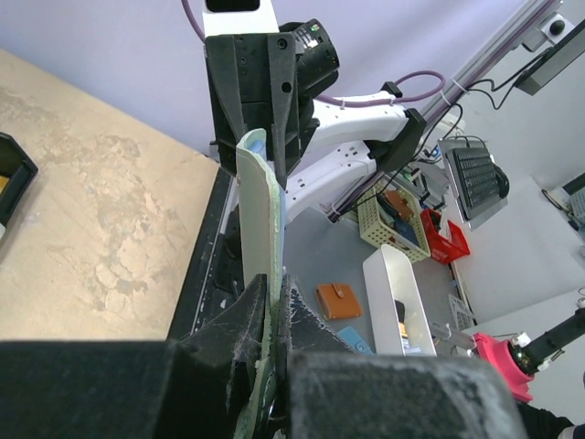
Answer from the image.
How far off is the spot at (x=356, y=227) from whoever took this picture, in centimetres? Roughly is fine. Somewhere near 104 cm.
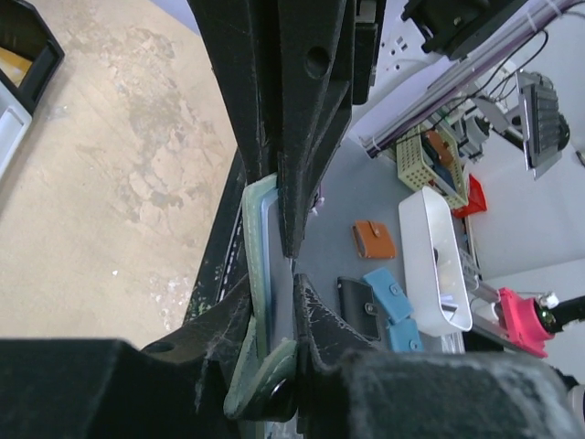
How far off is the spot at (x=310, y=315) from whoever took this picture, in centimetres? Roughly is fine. Somewhere near 10 cm.
